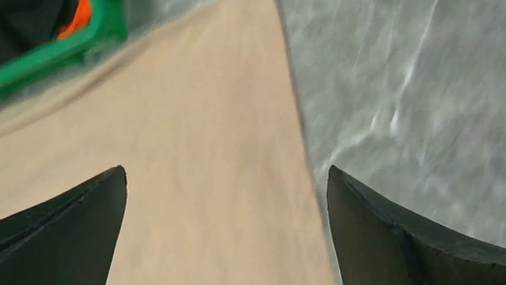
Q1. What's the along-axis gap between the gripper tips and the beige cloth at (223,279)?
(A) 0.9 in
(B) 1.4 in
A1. B

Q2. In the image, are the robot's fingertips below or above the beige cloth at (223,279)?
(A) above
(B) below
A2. A

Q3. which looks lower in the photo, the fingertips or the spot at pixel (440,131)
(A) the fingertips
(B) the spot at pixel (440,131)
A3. A

